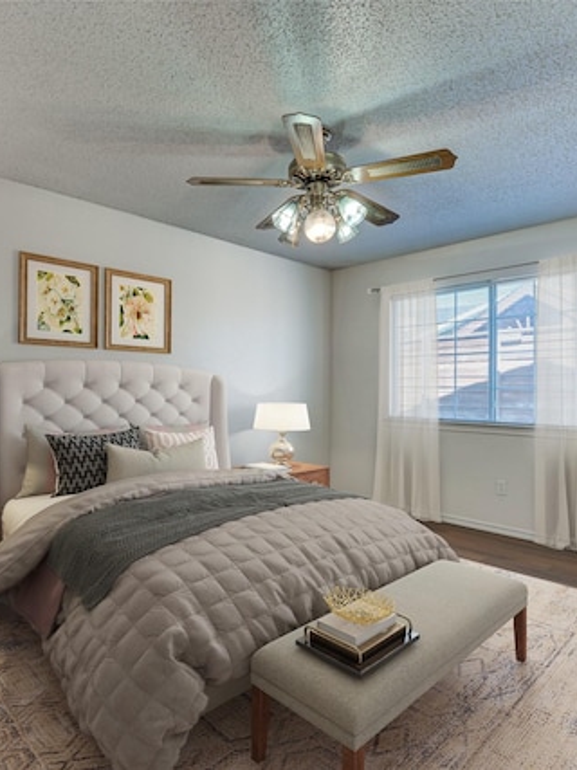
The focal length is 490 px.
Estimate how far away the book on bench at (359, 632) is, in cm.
149.9
